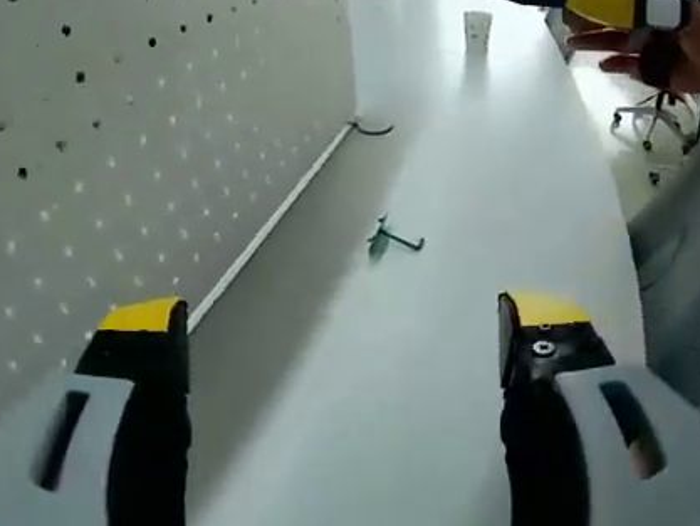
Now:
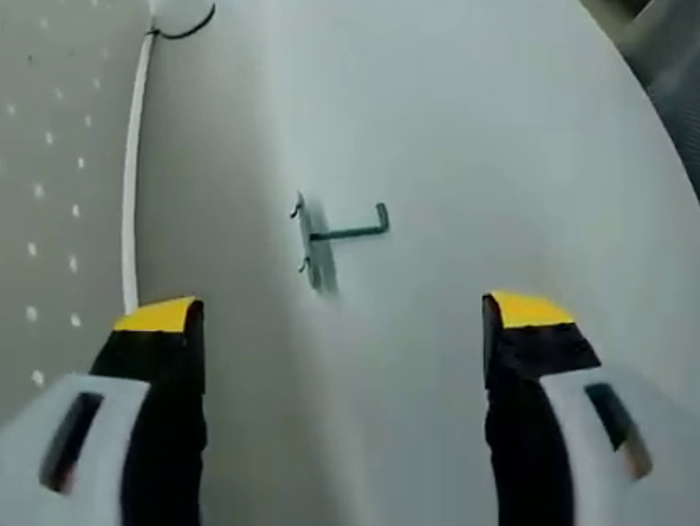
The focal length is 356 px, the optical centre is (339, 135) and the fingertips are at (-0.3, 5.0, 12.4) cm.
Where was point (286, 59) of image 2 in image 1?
[419, 167]
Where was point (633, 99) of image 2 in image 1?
[619, 249]
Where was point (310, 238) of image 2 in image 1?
[380, 231]
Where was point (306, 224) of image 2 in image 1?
[382, 227]
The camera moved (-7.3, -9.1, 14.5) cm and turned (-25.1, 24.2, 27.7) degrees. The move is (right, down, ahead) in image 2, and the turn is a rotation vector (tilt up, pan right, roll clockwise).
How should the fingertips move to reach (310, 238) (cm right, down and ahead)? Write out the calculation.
Same point in image 1: (380, 231)
Lens distortion: small
Without the rotation = (380, 231) rotated by (25.1, -24.2, -27.7) degrees = (233, 83)
Disparity in y = 83 - 238 = -155 px
Pixels from centre = 83 - 135 = -52 px
Depth = (focal length * move down - pixels from centre * move ahead) / disparity = (356 * (-9.1) - (-52) * 14.5) / (-155) = (-3239.6 - (-754)) / (-155) = -2485.6 / (-155) = 16.0 cm
Right of the camera ~ -1.4 cm
Down from the camera ~ 4.8 cm
From the fingertips = (right, down, depth) - fingertips = (-1.4, 4.8, 16.0) - (-0.3, 5.0, 12.4) = (-1.1, -0.2, 3.6) cm
Between the fingers? no
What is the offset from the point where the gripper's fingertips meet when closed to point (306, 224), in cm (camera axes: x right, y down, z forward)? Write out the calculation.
Same point in image 1: (382, 227)
Lens distortion: small
Without the rotation = (382, 227) rotated by (25.1, -24.2, -27.7) degrees = (233, 79)
Disparity in y = 79 - 224 = -145 px
Pixels from centre = 79 - 135 = -56 px
Depth = (focal length * move down - pixels from centre * move ahead) / disparity = (356 * (-9.1) - (-56) * 14.5) / (-145) = (-3239.6 - (-812)) / (-145) = -2427.6 / (-145) = 16.7 cm
Right of the camera = (x - centre x) * depth / focal length = (306 - 339) * 16.7 / 356 = -1.5 cm
Down from the camera = (y - centre y) * depth / focal length = (224 - 135) * 16.7 / 356 = 4.2 cm
From the fingertips = (right, down, depth) - fingertips = (-1.5, 4.2, 16.7) - (-0.3, 5.0, 12.4) = (-1.2, -0.8, 4.3) cm
Between the fingers? no
